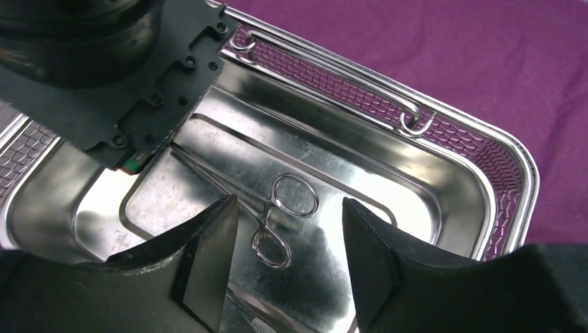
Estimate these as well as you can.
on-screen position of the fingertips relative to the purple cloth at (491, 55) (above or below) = below
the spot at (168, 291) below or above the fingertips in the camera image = below
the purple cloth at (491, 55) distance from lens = 247 millimeters
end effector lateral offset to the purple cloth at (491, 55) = 167 millimeters right
